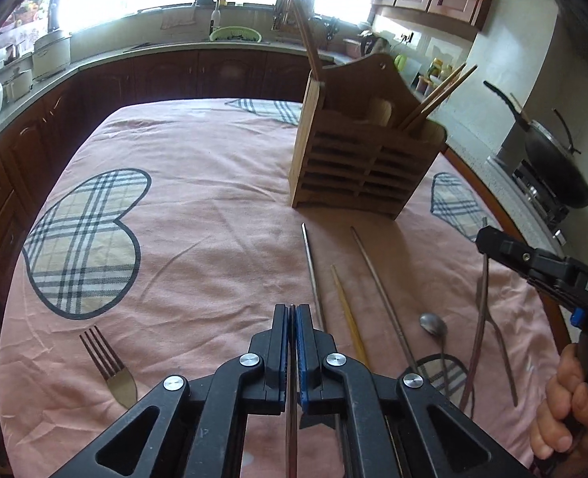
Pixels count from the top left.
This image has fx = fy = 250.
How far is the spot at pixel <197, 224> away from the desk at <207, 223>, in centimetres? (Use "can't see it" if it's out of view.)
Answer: 1.2
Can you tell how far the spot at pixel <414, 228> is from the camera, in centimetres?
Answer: 32.0
